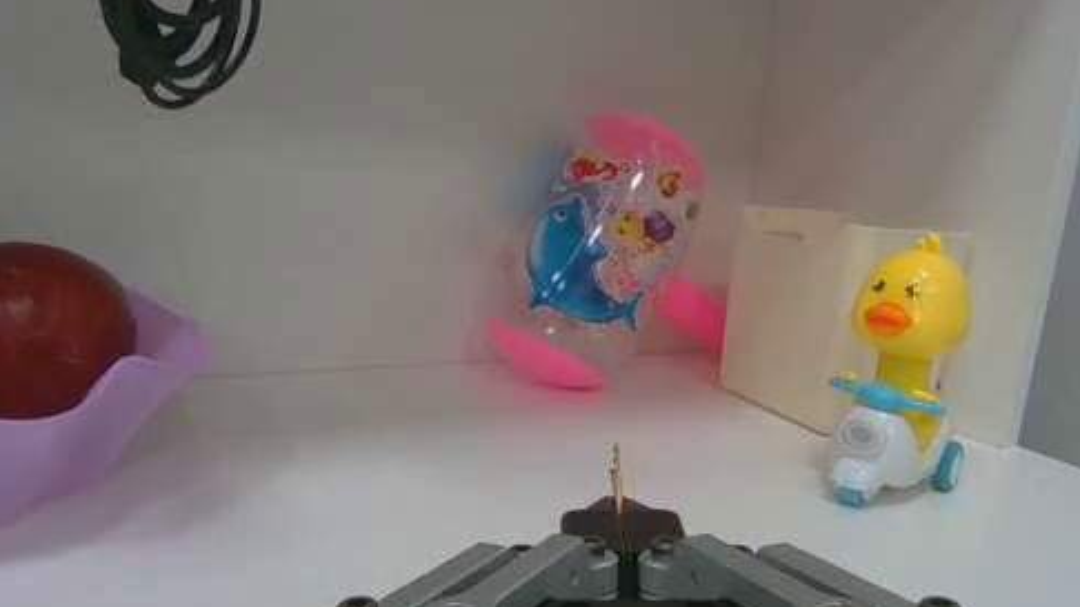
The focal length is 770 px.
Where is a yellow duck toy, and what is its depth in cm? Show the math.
Location: (912, 301)
Edge pixels: (894, 485), (905, 252)
Apparent span = sqrt((905 - 894)^2 + (485 - 252)^2) = 233 px
Real span ≈ 12.8 cm
Distance = focal length * real span / apparent span = 770 * 12.8 / 233 = 42.3 cm
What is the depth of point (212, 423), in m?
0.411
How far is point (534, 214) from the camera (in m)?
0.572
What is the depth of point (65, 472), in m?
0.303
